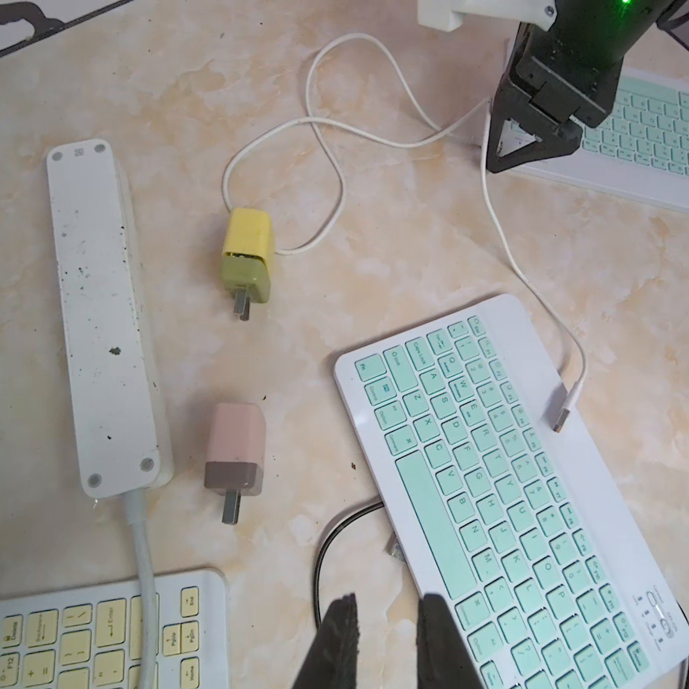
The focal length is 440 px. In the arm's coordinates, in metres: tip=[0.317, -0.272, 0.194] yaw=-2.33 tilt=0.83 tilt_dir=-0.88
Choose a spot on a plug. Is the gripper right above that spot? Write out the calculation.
Plug: pixel (235, 445)
Going straight down, the gripper lands at: (342, 577)
Gap right in the picture ≈ -0.063 m
Gap up in the picture ≈ 0.065 m
Picture right, in the arm's axes = (cos(yaw), sin(yaw)) = (cos(-2.33), sin(-2.33)) = (-0.688, -0.725)
Picture up, in the arm's axes = (-sin(yaw), cos(yaw)) = (0.725, -0.688)
Move = gap right × picture right + gap up × picture up = -0.063 × (-0.688, -0.725) + 0.065 × (0.725, -0.688) = (0.090, 0.001) m
Goal = tip + move = (0.317, -0.272) + (0.090, 0.001) = (0.407, -0.271) m
Distance to move = √(0.090² + 0.001²) = 0.090 m
Lined up (within 0.02 m)? 0.090 ≥ 0.02, so no
